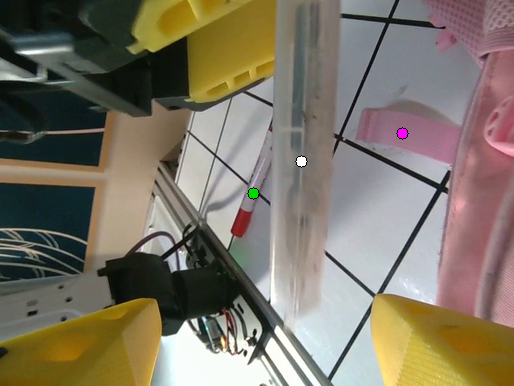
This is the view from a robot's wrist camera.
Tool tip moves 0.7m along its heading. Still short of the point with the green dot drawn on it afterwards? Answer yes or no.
No

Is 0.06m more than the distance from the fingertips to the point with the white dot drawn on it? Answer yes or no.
Yes

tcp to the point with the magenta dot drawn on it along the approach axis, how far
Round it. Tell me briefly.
Looks like 0.16m.

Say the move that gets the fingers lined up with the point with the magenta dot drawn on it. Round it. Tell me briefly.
About 0.10m to the right and 0.01m up.

